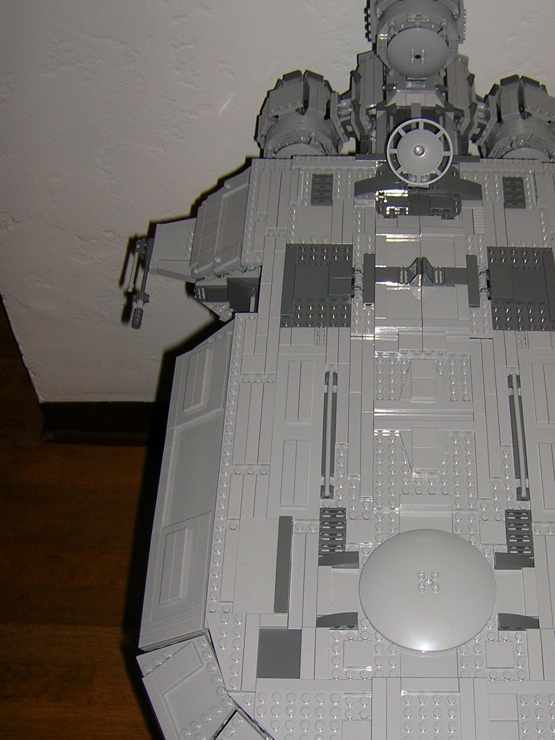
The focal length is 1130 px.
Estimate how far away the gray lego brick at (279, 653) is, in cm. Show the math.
Opposite edges: (278, 628), (278, 678)
Real span ≈ 2.8 cm
Span in pixels = 678 − 628 = 50 px
Depth = focal length × real span / span in pixels = 1130 × 2.8 / 50 = 63.3 cm
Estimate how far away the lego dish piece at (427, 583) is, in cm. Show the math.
Opposite edges: (359, 590), (496, 590)
Real span ≈ 7.9 cm
Span in pixels = 496 − 359 = 137 px
Depth = focal length × real span / span in pixels = 1130 × 7.9 / 137 = 65.2 cm
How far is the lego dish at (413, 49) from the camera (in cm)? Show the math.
Opposite edges: (386, 53), (448, 53)
Real span ≈ 5.0 cm
Span in pixels = 448 − 386 = 62 px
Depth = focal length × real span / span in pixels = 1130 × 5.0 / 62 = 91.1 cm
